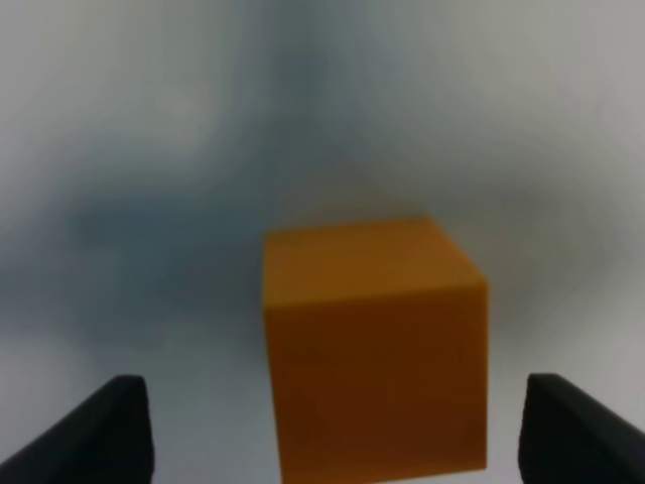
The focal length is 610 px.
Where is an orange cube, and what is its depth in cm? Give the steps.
Pixel: (377, 307)
Edge pixels: (269, 362), (487, 342)
Size in pixels = sqrt((487 - 269)^2 + (362 - 342)^2) = 219 px
Real size ≈ 3.5 cm
Depth = focal length * real size / size in pixels = 610 * 3.5 / 219 = 9.7 cm
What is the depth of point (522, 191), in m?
0.132
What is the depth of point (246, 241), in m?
0.130
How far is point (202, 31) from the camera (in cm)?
11.8
